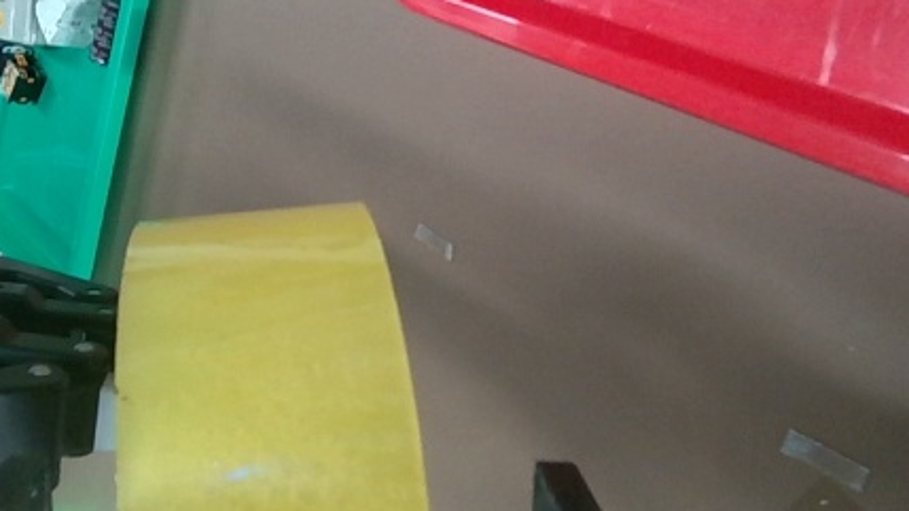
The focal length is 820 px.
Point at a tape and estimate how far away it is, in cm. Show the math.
Pixel: (272, 469)
Opposite edges: (118, 462), (419, 444)
Span in pixels = sqrt((419 - 118)^2 + (462 - 444)^2) = 302 px
Real span: about 6.0 cm
Distance = focal length * real span / span in pixels = 820 * 6.0 / 302 = 16.3 cm
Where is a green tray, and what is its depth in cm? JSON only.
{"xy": [37, 166], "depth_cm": 76.9}
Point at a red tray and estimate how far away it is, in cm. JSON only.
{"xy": [757, 24], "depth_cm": 33.8}
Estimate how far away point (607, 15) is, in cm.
38.3
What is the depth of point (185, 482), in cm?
16.0
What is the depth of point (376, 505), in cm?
15.9
